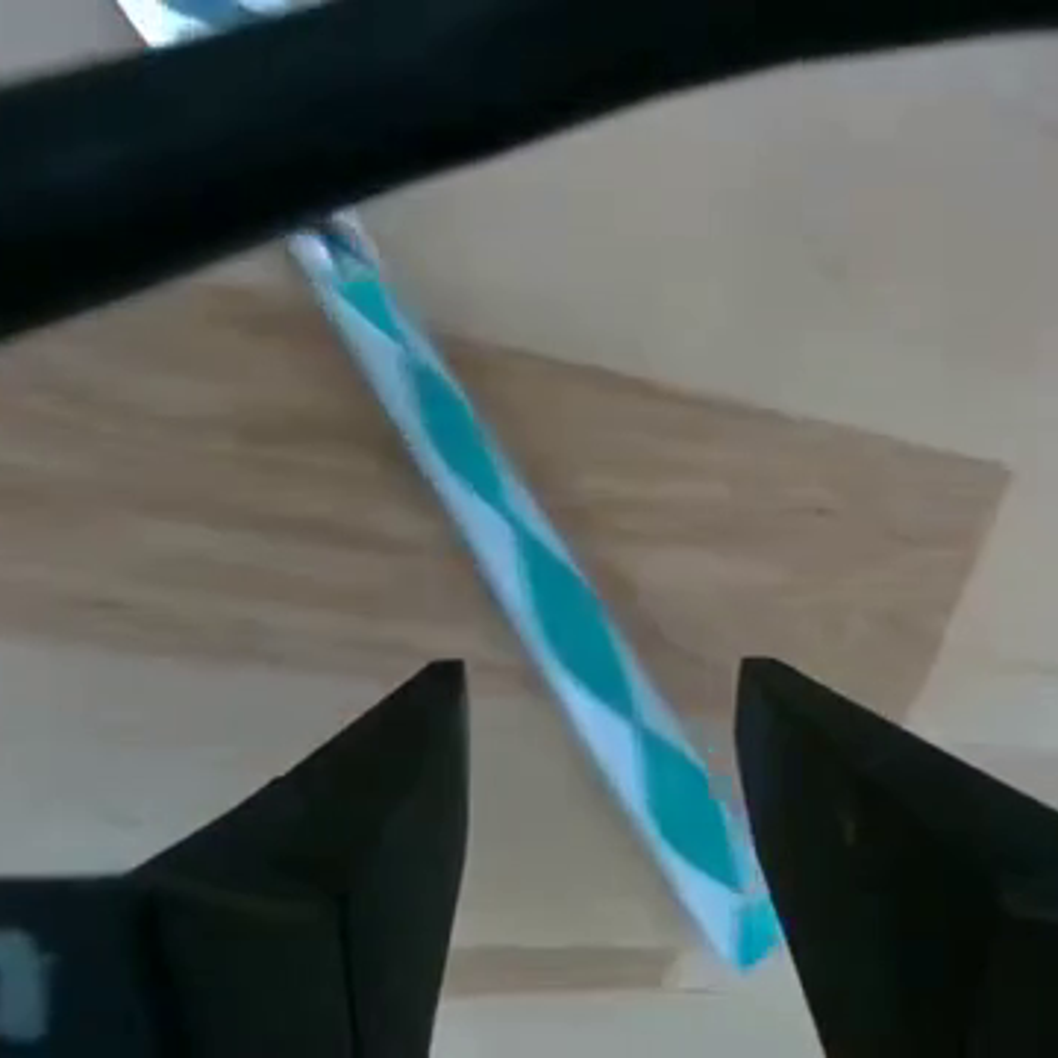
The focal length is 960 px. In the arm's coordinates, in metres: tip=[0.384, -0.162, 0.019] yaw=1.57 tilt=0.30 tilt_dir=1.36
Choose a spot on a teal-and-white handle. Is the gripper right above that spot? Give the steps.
Teal-and-white handle: pixel (521, 574)
Spot straight below the gripper: (570, 639)
Error right in the image ~ -0.006 m
Error up in the image ~ 0.010 m
Image right, in the arm's axes = (cos(yaw), sin(yaw)) = (cos(1.57), sin(1.57)) = (0.001, 1.000)
Image up, in the arm's axes = (-sin(yaw), cos(yaw)) = (-1.000, 0.001)
Move = error right * image right + error up * image up = -0.006 * (0.001, 1.000) + 0.010 * (-1.000, 0.001) = (-0.010, -0.006) m
Goal = tip + move = (0.384, -0.162) + (-0.010, -0.006) = (0.374, -0.168) m
Distance to move = sqrt((-0.010)**2 + (-0.006)**2) = 0.012 m
Lined up (within 0.02 m)? 0.012 < 0.02, so yes
